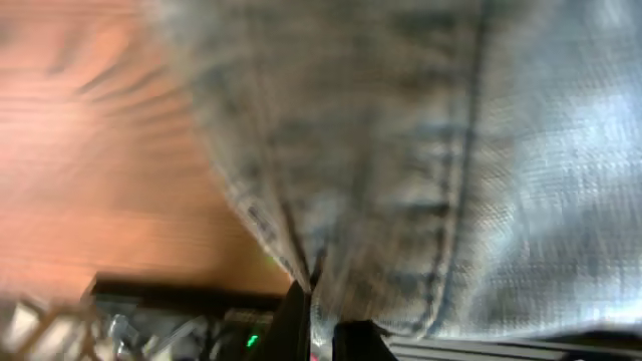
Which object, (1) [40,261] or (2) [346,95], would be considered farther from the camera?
(1) [40,261]

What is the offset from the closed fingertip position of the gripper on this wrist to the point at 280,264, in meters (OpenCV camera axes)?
(-0.030, 0.026, 0.140)

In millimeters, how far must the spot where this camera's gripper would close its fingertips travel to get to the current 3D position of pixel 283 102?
91

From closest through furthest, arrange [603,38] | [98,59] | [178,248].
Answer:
1. [603,38]
2. [98,59]
3. [178,248]

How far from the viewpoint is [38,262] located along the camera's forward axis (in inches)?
11.09

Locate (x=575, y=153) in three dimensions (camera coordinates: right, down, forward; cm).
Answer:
(11.7, -1.3, 14.9)

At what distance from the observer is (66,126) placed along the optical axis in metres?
0.17

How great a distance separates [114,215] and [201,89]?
0.426 ft

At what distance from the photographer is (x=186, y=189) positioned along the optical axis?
19.6 centimetres

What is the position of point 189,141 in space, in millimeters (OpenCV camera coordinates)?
(-71, -21, 171)

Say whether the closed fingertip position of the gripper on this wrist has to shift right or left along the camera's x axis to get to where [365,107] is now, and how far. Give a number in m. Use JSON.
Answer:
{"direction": "right", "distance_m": 0.020}

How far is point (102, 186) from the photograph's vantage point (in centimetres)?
20.3

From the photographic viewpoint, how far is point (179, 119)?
163 mm

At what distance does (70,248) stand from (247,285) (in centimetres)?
14.5

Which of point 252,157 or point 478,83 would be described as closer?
point 478,83

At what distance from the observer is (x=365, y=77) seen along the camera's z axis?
13.8 cm

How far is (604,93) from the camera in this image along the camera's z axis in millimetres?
130

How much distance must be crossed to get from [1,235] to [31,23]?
8.38 inches

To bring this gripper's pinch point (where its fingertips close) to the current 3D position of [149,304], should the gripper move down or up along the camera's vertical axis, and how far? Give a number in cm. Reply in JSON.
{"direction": "down", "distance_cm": 6.3}

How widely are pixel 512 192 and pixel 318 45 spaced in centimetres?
12.2

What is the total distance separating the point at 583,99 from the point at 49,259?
382 mm

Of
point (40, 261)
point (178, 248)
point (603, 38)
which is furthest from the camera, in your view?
point (40, 261)

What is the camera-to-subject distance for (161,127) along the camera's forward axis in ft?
0.55

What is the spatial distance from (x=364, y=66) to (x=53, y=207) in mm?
233

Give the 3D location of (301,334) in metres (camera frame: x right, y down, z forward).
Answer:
(-0.004, 0.030, 0.064)

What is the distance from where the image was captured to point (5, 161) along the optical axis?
201 mm

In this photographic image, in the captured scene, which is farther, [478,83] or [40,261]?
[40,261]
